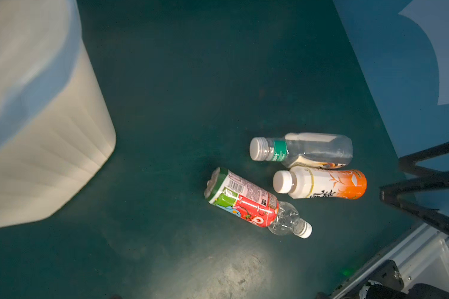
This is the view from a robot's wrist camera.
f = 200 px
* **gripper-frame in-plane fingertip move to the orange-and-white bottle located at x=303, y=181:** right by 0.16 meters; down by 0.08 meters
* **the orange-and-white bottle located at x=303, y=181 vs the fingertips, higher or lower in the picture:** higher
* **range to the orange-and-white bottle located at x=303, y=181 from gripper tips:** 0.32 meters
